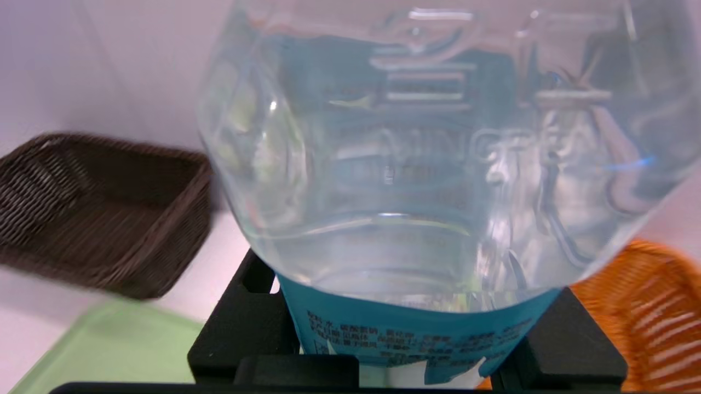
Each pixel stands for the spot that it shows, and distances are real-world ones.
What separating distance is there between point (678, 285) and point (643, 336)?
0.06 m

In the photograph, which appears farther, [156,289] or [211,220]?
[211,220]

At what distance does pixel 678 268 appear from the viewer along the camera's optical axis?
1.060ft

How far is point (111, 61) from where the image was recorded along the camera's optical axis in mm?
402

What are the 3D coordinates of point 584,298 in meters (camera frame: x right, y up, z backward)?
(0.243, -0.104, -0.371)

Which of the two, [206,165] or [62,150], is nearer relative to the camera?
[206,165]

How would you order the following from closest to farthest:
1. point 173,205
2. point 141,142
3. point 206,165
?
point 173,205 → point 206,165 → point 141,142

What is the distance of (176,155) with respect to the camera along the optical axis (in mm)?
458

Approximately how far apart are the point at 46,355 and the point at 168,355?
0.14 meters

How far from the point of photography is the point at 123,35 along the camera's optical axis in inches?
14.71

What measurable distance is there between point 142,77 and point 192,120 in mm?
70

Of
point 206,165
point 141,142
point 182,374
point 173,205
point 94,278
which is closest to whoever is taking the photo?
point 94,278

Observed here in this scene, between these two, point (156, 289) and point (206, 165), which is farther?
point (206, 165)

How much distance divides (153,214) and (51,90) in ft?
0.68

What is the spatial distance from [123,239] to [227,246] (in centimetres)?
14.3

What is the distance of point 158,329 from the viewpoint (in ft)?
1.29

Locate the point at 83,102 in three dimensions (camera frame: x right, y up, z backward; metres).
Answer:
(-0.357, 0.128, -0.466)

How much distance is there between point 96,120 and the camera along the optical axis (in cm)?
48.2

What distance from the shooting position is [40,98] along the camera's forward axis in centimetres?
48.7

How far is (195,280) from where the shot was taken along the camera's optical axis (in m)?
0.44

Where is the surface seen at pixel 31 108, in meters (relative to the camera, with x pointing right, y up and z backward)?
(-0.464, 0.131, -0.508)

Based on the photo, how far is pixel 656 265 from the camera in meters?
0.34

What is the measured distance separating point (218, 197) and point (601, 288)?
1.591 ft
